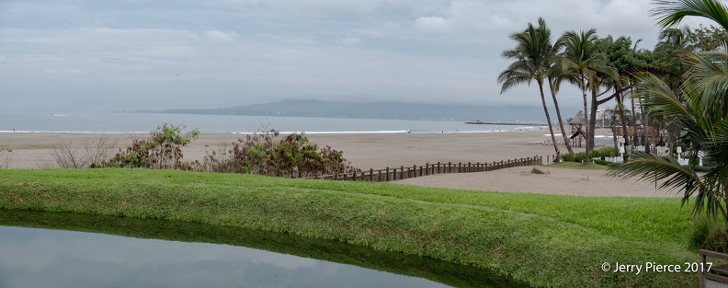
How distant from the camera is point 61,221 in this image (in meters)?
13.3

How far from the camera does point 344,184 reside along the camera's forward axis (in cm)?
1493

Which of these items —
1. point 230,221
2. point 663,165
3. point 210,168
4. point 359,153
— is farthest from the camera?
point 359,153

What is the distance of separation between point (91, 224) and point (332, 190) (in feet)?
16.6

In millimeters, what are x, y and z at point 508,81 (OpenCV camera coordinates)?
(8636, -3729, 37469)

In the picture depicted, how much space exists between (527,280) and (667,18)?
13.0 ft

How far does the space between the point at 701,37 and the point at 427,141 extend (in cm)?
3492

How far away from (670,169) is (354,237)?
17.9ft

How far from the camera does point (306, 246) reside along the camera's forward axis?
11.4 metres

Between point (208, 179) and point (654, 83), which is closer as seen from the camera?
point (654, 83)

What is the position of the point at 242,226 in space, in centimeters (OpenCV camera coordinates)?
(-244, 166, 1257)

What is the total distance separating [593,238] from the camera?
9.14 metres

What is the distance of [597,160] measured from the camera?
109ft

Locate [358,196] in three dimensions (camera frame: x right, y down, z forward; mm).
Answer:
(-102, 1052, 12617)

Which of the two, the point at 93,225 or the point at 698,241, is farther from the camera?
the point at 93,225

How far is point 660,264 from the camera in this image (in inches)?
314

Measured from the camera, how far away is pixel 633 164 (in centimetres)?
796

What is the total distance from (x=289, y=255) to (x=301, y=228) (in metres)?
1.10

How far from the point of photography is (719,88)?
24.5 feet

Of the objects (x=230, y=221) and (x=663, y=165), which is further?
(x=230, y=221)

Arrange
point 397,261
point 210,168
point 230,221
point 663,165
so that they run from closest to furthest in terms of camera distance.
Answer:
point 663,165 → point 397,261 → point 230,221 → point 210,168

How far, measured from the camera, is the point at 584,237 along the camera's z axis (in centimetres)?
923

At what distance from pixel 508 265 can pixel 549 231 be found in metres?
0.87
